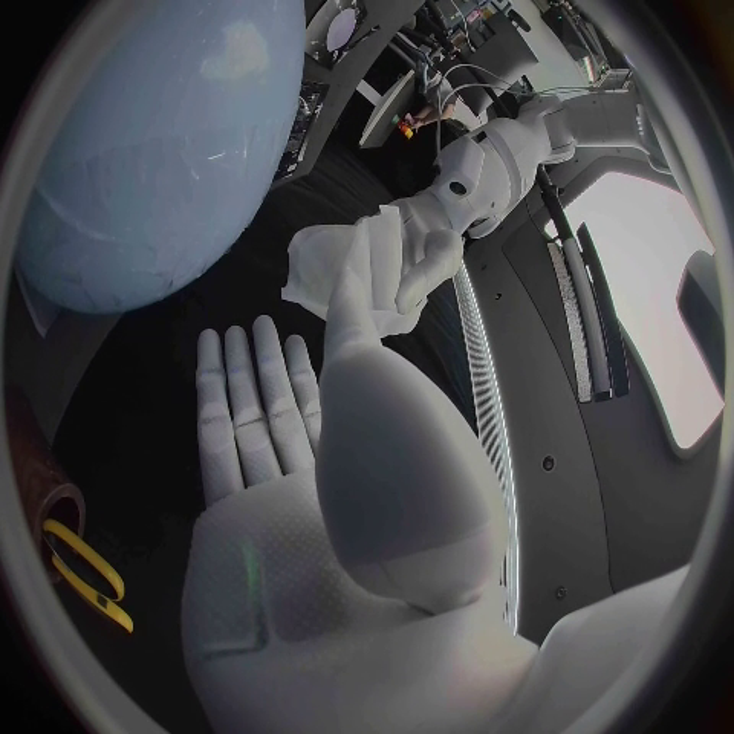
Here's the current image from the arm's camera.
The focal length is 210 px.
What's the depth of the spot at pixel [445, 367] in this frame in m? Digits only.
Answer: 1.37
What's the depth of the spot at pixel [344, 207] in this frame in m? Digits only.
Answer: 1.42
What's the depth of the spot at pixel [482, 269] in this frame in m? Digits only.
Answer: 2.13
